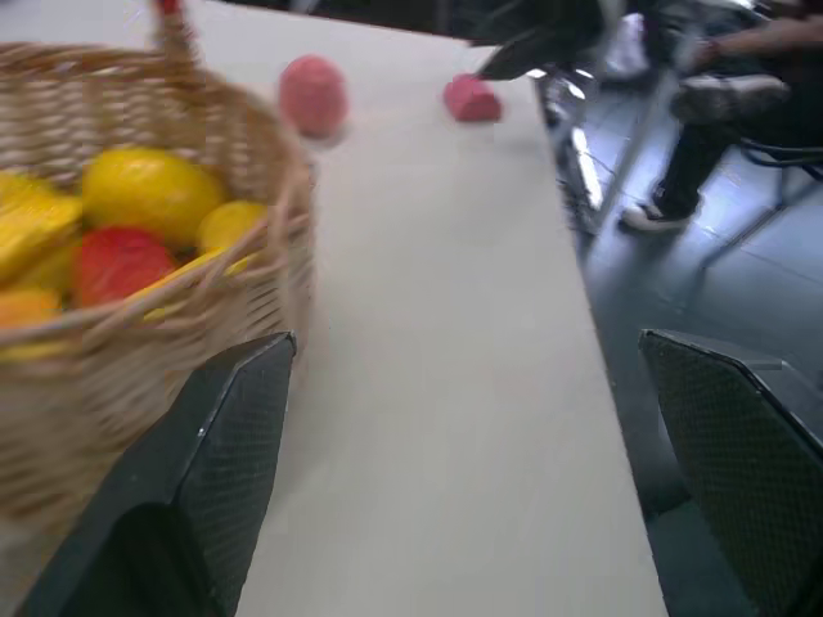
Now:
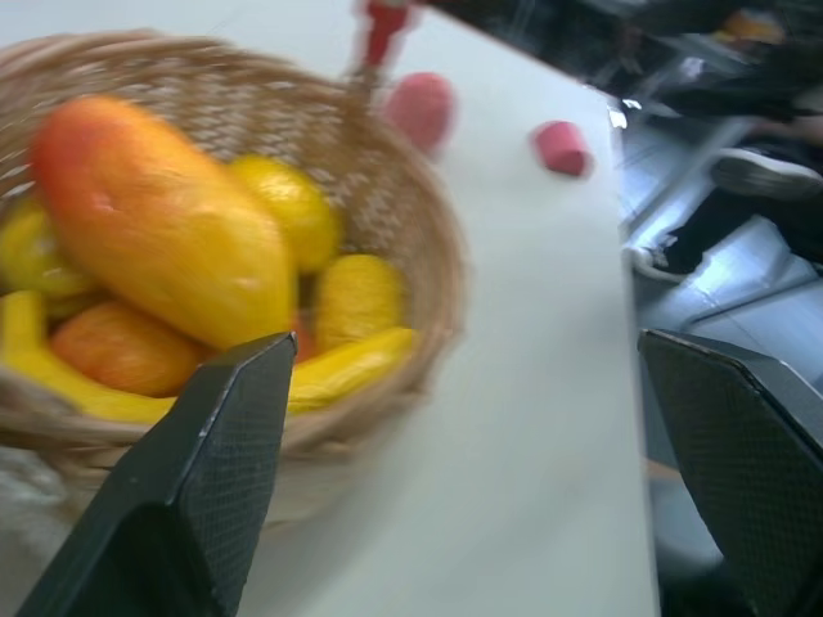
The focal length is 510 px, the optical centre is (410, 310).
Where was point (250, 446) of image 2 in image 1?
on the gripper
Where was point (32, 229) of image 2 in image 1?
out of view
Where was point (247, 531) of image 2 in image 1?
on the gripper
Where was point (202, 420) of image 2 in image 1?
on the gripper
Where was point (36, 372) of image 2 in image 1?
out of view
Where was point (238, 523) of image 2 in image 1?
on the gripper
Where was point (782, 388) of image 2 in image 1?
on the gripper
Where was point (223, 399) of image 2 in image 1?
on the gripper
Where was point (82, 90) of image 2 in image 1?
out of view
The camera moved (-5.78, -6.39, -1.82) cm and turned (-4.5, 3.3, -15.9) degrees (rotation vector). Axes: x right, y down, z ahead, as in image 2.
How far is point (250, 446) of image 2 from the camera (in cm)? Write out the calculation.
Same point in image 1: it moves with the camera, so can't triangulate
Estimated depth ≈ 7.5 cm
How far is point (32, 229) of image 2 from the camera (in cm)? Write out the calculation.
Same point in image 1: out of view, so can't triangulate
Estimated depth ≈ 19.1 cm
